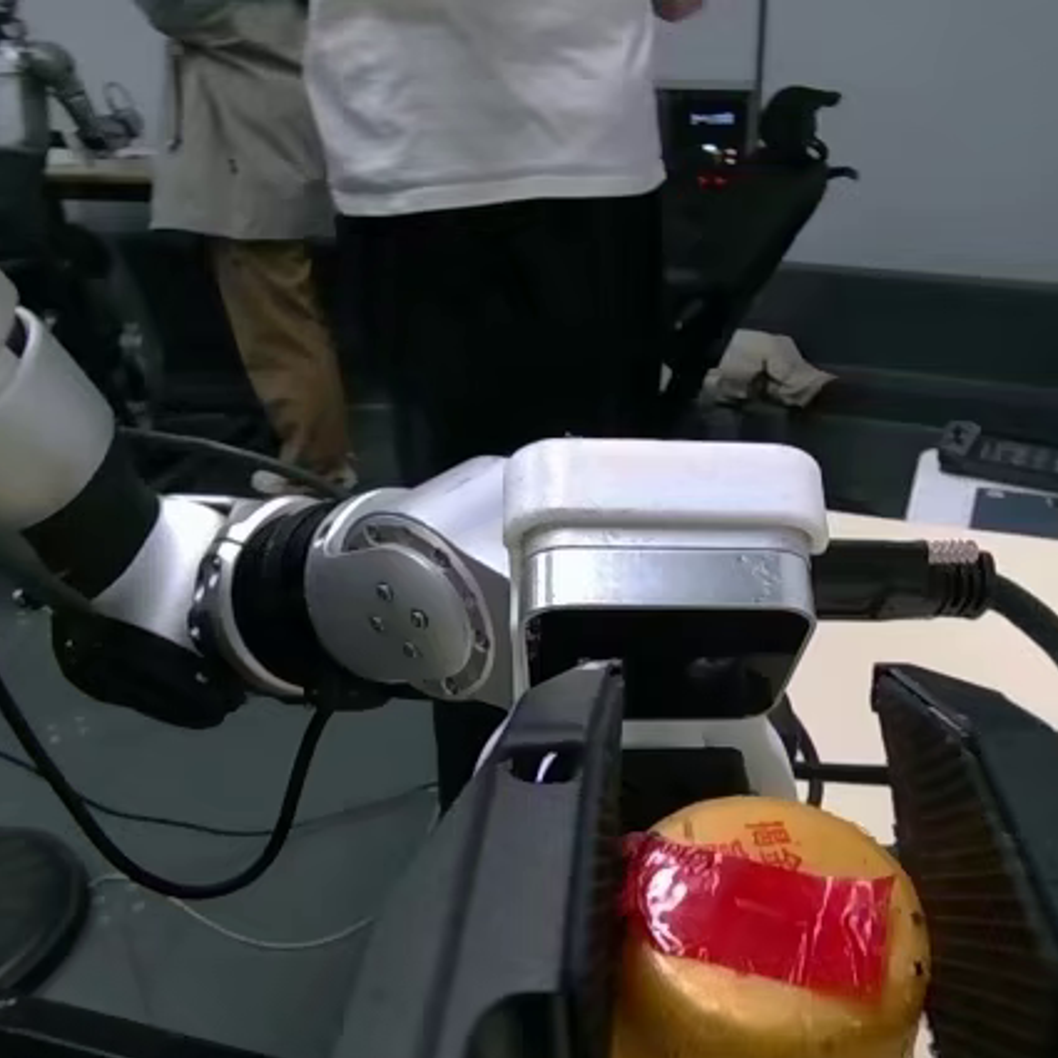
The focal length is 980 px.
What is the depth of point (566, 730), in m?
0.080
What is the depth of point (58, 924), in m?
1.154
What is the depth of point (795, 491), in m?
0.141
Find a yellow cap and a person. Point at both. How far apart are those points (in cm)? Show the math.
Yellow cap: at (765, 994), depth ≈ 7.8 cm
Person: at (489, 148), depth ≈ 88.0 cm
Offset across the image ≈ 47.1 cm
Depth offset = 88.0 - 7.8 = 80.2 cm
Total distance = √(offset across the image² + depth offset²) = √(47.1² + 80.2²) = 93.0 cm
